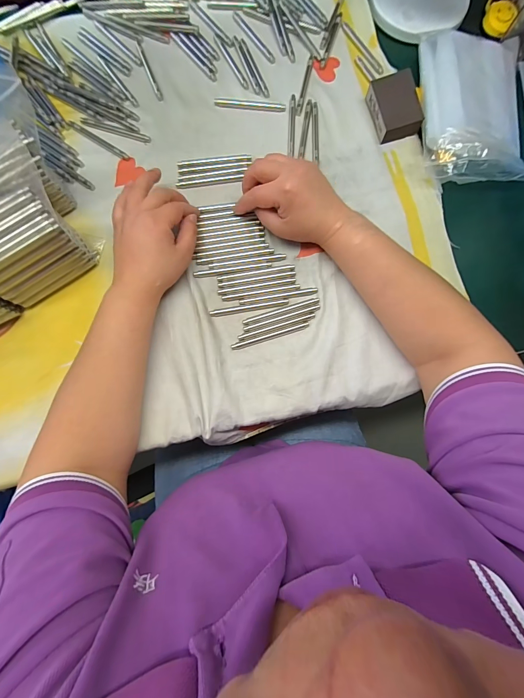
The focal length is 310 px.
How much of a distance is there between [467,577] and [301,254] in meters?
0.328

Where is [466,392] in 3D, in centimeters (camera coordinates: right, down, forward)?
(17.4, 3.7, 26.2)

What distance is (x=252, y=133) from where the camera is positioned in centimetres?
40.2

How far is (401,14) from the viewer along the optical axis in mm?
430

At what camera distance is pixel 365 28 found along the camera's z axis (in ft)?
1.424

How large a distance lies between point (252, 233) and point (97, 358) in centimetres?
22.7

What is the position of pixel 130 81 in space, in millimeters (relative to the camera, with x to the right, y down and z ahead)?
(-177, -361, 414)

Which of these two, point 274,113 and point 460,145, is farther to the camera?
point 274,113

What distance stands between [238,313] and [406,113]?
32.8cm

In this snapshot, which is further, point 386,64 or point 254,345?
point 386,64

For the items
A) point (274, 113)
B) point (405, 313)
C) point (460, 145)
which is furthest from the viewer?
point (274, 113)

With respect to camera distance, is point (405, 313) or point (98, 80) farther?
point (98, 80)

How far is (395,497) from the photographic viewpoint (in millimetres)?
238

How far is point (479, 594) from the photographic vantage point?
0.526 feet

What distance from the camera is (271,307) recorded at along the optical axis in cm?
36.8

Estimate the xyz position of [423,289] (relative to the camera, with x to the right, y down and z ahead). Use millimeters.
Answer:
(166, -61, 316)

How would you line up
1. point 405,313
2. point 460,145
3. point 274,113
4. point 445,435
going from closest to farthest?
1. point 445,435
2. point 405,313
3. point 460,145
4. point 274,113

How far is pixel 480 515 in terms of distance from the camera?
0.626 ft

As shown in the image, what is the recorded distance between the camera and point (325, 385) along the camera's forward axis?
0.352 meters

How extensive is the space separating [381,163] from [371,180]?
30 millimetres

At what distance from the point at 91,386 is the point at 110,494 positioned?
9.9 centimetres

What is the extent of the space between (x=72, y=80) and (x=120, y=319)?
358mm

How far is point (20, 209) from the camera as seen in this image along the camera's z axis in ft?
0.955
